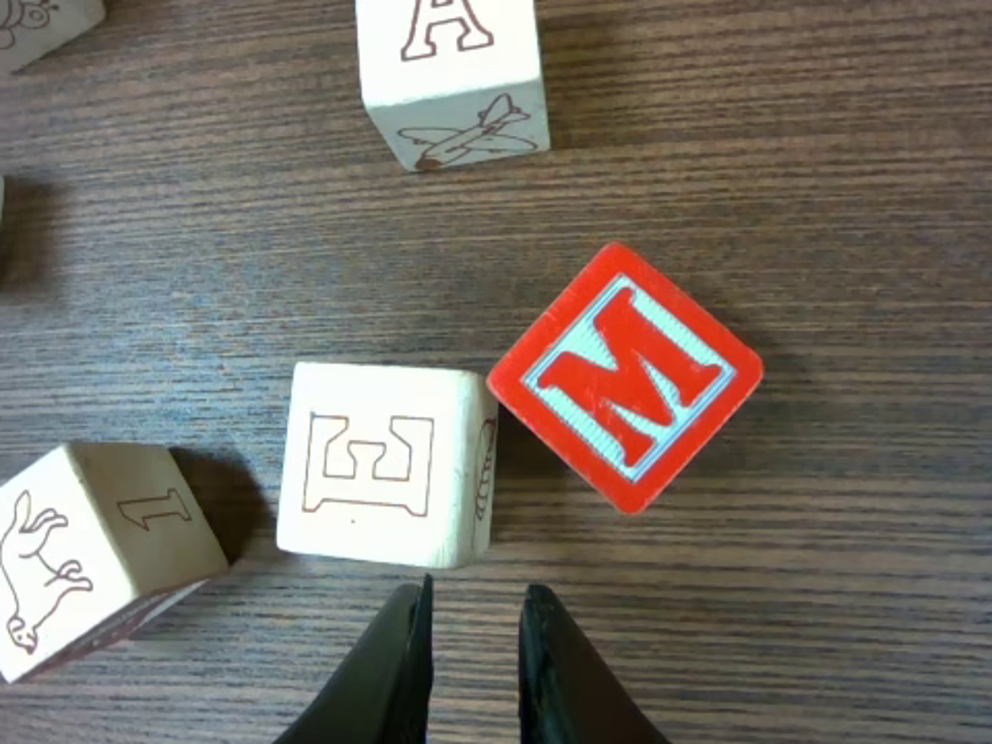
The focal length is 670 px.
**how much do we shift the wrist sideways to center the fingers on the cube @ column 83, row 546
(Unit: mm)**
Left: 65 mm

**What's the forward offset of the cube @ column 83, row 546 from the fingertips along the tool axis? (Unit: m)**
Around 0.016 m

